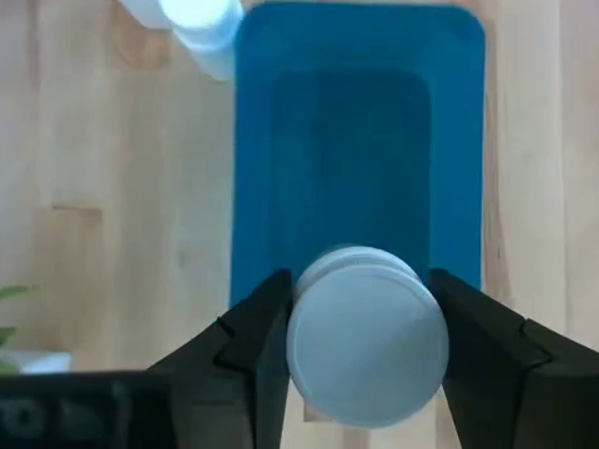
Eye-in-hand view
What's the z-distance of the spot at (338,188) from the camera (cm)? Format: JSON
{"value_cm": 26.9}
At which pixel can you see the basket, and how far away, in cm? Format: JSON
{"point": [357, 149], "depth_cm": 26.8}
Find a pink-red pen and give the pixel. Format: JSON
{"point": null}
